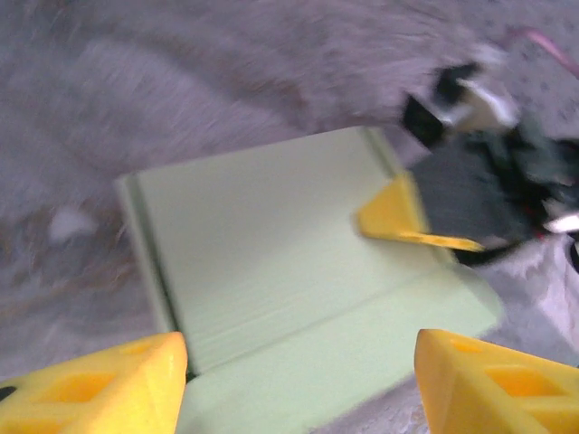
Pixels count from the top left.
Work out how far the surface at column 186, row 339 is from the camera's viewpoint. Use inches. ~5.9 inches
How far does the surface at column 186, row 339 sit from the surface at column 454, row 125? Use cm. ~20.8 centimeters
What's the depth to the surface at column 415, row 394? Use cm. ~25.9 centimeters
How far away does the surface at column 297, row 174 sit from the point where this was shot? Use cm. ~20.4 centimeters
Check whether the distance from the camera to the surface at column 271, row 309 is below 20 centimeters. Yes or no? yes
